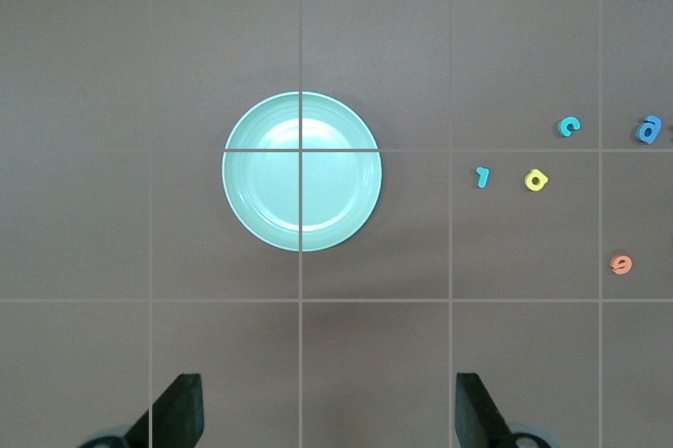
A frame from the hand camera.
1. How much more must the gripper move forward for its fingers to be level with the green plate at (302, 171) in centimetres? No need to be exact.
~39 centimeters.
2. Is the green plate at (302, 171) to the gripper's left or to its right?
Left.
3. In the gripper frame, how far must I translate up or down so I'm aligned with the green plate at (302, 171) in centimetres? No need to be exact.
Up: 9 centimeters.
